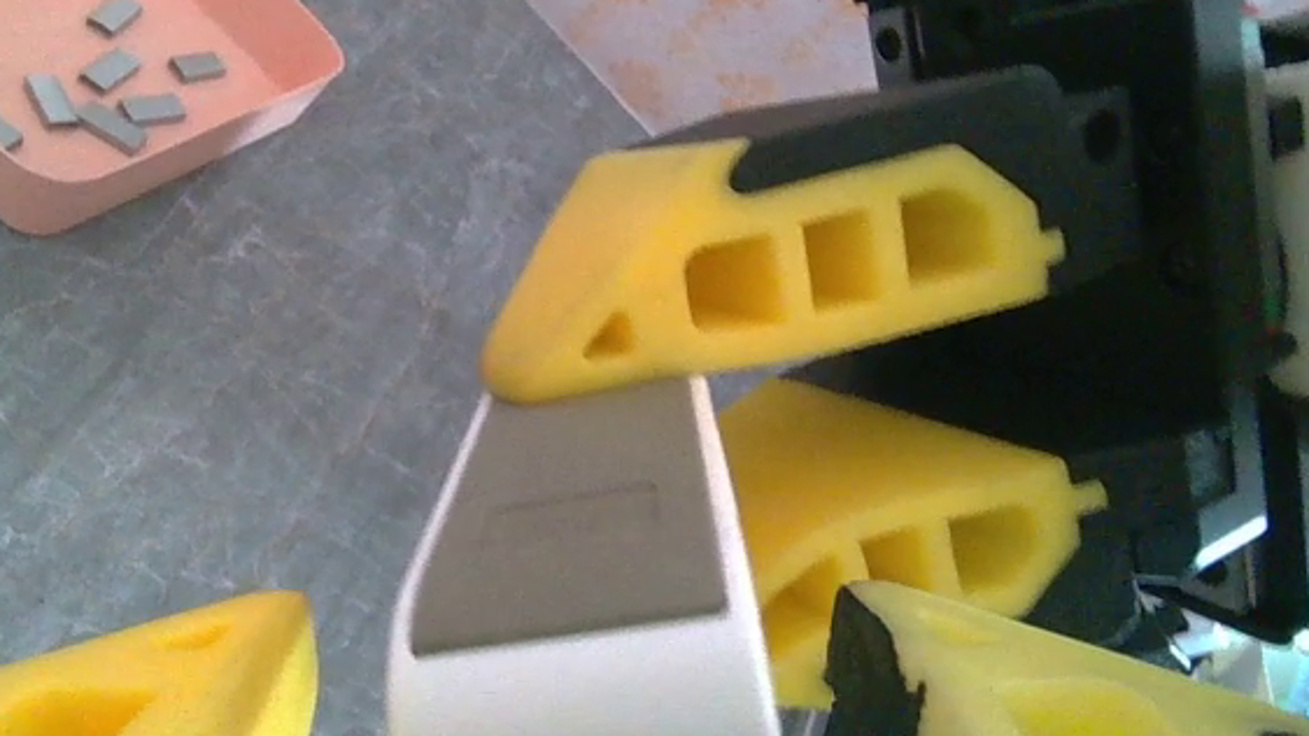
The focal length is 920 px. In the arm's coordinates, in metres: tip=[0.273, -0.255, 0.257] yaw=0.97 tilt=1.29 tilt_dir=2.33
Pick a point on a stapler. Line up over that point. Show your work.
Stapler: at (576, 571)
Going straight down, the gripper lands at: (571, 632)
Offset right in the picture: about -0.015 m
Offset up in the picture: about -0.007 m, ignoring height (the point only appears above the landing spot because of the viewpoint)
Picture right, in the arm's axes = (cos(yaw), sin(yaw)) = (cos(0.97), sin(0.97)) = (0.565, 0.825)
Picture up, in the arm's axes = (-sin(yaw), cos(yaw)) = (-0.825, 0.565)
Move = offset right * picture right + offset up * picture up = -0.015 * (0.565, 0.825) + (-0.007) * (-0.825, 0.565) = (-0.003, -0.016) m
New position = tip + move = (0.273, -0.255) + (-0.003, -0.016) = (0.270, -0.271) m
Length of the move = sqrt((-0.003)^2 + (-0.016)^2) = 0.016 m
Lined up already (within 0.02 m)? 0.016 < 0.02, so yes
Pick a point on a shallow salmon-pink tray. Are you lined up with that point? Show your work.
Shallow salmon-pink tray: at (175, 171)
Going straight down, the gripper lands at: (571, 632)
Offset right in the picture: about -0.051 m
Offset up in the picture: about 0.271 m
Picture right, in the arm's axes = (cos(yaw), sin(yaw)) = (cos(0.97), sin(0.97)) = (0.565, 0.825)
Picture up, in the arm's axes = (-sin(yaw), cos(yaw)) = (-0.825, 0.565)
Move = offset right * picture right + offset up * picture up = -0.051 * (0.565, 0.825) + 0.271 * (-0.825, 0.565) = (-0.252, 0.111) m
New position = tip + move = (0.273, -0.255) + (-0.252, 0.111) = (0.021, -0.144) m
Length of the move = sqrt((-0.252)^2 + 0.111^2) = 0.275 m
Lined up (within 0.02 m)? 0.275 >= 0.02, so no
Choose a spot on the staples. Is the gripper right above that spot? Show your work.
Staples: at (110, 71)
Going straight down, the gripper lands at: (571, 632)
Offset right in the picture: about -0.094 m
Offset up in the picture: about 0.315 m
Picture right, in the arm's axes = (cos(yaw), sin(yaw)) = (cos(0.97), sin(0.97)) = (0.565, 0.825)
Picture up, in the arm's axes = (-sin(yaw), cos(yaw)) = (-0.825, 0.565)
Move = offset right * picture right + offset up * picture up = -0.094 * (0.565, 0.825) + 0.315 * (-0.825, 0.565) = (-0.313, 0.100) m
New position = tip + move = (0.273, -0.255) + (-0.313, 0.100) = (-0.040, -0.155) m
Length of the move = sqrt((-0.313)^2 + 0.100^2) = 0.329 m
Lined up (within 0.02 m)? 0.329 >= 0.02, so no
